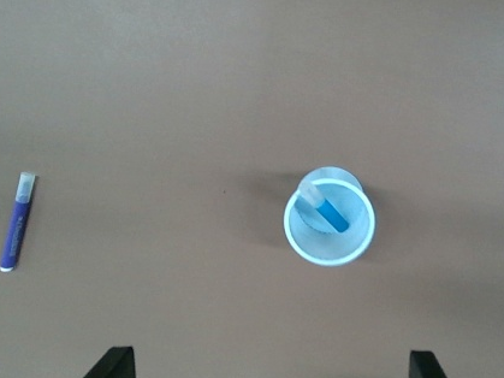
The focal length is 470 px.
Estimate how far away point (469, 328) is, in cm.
58.3
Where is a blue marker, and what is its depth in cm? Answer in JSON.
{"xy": [22, 205], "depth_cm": 56.3}
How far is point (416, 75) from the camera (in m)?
0.52
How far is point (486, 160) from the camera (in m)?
0.54
